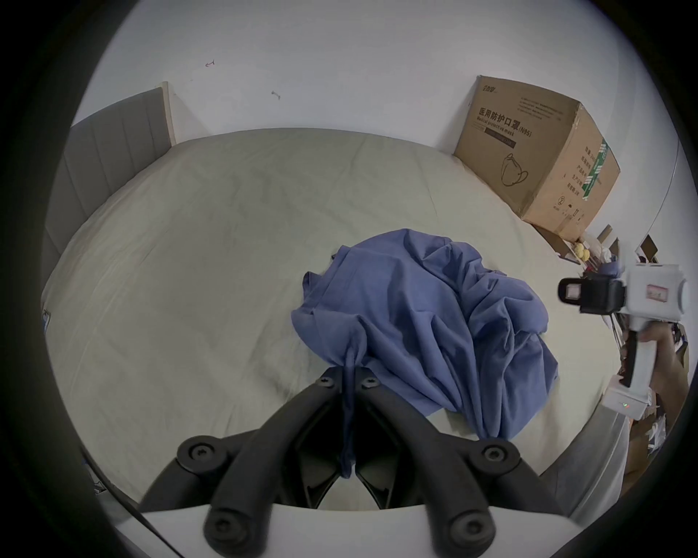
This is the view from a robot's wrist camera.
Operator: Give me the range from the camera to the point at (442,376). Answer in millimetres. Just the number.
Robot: 165
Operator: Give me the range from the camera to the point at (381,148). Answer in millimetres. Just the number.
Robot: 655
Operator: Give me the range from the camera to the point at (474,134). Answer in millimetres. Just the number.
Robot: 700
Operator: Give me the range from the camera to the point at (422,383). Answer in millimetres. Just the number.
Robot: 162
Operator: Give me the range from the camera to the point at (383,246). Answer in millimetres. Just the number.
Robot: 286
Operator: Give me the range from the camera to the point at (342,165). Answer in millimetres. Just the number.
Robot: 483
